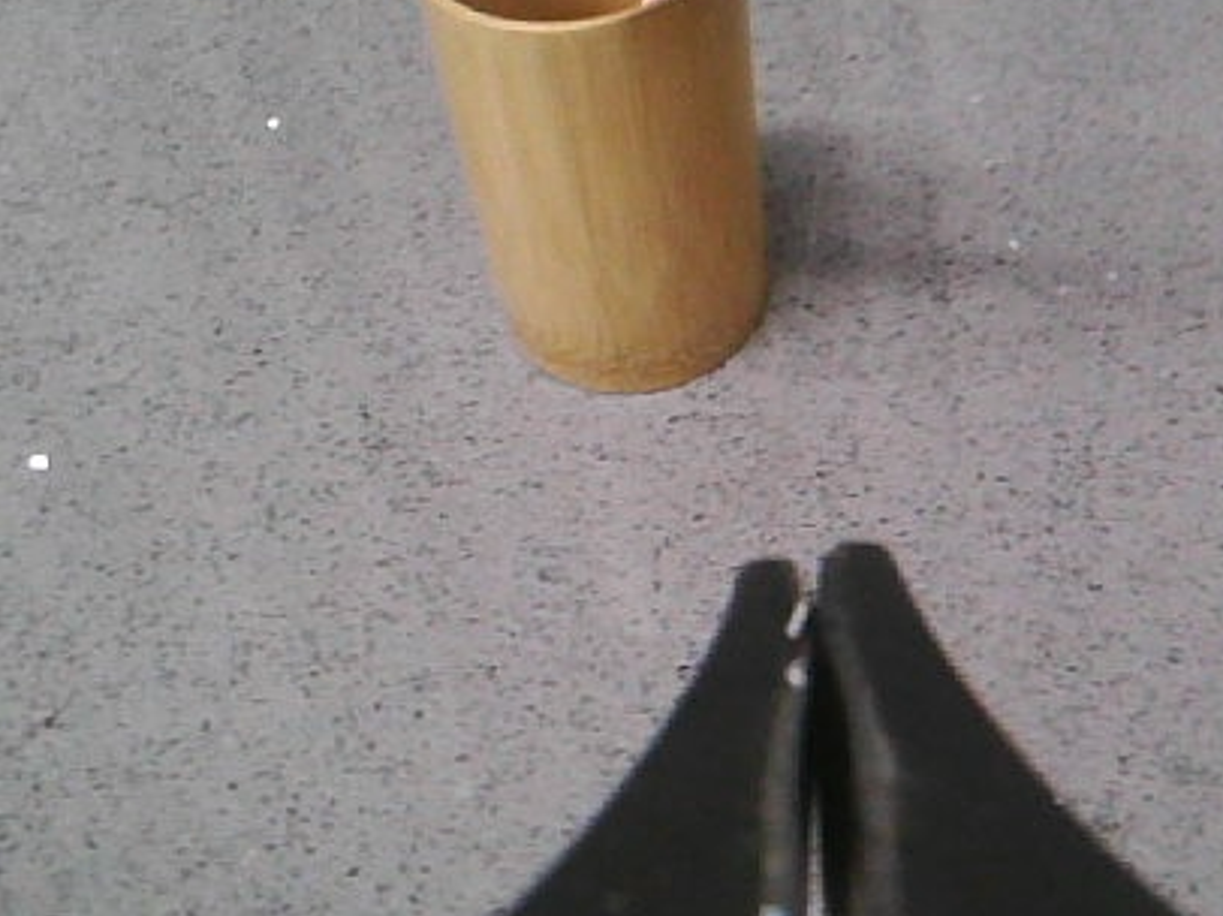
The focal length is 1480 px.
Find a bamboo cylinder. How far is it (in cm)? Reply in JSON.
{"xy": [597, 112], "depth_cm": 34.5}
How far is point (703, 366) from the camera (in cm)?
42.1
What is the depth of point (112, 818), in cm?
33.8
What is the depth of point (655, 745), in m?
0.085
